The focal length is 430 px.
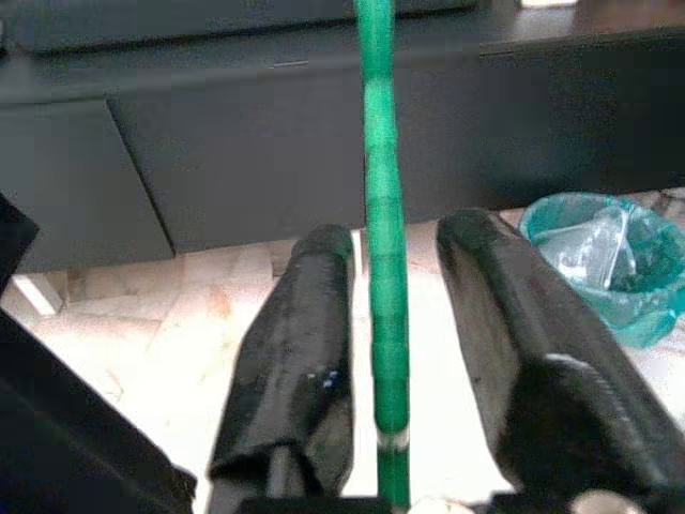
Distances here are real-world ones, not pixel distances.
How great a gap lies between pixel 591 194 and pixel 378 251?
846 mm

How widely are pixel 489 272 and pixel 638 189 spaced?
3.096 feet

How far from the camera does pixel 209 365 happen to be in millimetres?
920

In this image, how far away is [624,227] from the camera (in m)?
0.765

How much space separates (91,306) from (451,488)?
0.897m

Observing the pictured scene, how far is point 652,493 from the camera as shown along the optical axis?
0.069 m

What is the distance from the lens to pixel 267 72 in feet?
2.027

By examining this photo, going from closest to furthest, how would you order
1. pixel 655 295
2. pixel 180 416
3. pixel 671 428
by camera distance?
pixel 671 428
pixel 655 295
pixel 180 416

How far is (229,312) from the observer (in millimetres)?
1024

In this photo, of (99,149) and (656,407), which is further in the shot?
(99,149)

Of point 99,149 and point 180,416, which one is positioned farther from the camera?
point 180,416

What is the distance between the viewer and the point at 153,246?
808 millimetres

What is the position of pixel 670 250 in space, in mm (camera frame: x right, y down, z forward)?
(562, -1, 728)

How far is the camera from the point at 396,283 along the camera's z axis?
8.4cm

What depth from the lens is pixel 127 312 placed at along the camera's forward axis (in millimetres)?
1029

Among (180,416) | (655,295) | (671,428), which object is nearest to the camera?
(671,428)

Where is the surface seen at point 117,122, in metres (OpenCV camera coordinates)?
(-0.329, -0.189, 0.633)

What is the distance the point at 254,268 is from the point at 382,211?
105.9 cm

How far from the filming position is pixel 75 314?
102.8cm

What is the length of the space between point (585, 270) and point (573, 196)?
137 mm

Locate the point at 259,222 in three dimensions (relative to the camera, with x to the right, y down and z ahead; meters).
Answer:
(-0.150, -0.053, 0.796)

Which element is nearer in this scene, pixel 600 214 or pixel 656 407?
pixel 656 407

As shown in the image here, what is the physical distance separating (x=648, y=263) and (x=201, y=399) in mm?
871
